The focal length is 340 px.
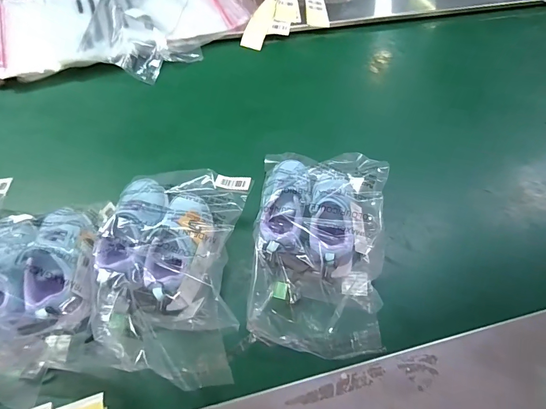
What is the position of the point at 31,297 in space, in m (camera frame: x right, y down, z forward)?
(-0.309, 0.120, 0.454)

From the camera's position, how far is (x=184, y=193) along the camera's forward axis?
0.496 m

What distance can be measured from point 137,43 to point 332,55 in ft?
1.458

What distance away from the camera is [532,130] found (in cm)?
69.4

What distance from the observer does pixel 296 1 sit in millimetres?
878

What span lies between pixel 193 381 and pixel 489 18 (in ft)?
3.506

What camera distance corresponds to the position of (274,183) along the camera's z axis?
52.9cm

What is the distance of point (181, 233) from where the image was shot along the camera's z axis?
1.527 feet

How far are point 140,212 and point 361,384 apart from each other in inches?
14.42

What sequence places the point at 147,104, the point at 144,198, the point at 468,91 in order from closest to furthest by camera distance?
the point at 144,198
the point at 147,104
the point at 468,91

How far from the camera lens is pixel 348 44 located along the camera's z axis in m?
0.836

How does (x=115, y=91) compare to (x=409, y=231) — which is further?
(x=115, y=91)

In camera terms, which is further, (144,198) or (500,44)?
(500,44)

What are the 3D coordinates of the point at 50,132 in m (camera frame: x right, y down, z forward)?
(-0.418, -0.136, 0.667)

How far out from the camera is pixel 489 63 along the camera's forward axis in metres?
0.812

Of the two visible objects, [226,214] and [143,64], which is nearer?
[226,214]

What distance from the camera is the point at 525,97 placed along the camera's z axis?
2.403ft

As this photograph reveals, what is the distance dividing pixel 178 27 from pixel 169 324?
0.675m

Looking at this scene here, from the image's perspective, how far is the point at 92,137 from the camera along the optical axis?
0.666 meters

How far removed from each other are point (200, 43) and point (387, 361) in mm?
756

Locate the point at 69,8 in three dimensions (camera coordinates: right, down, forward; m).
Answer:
(-0.479, -0.463, 0.833)

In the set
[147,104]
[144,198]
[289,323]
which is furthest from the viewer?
[147,104]

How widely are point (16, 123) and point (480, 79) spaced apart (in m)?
1.005
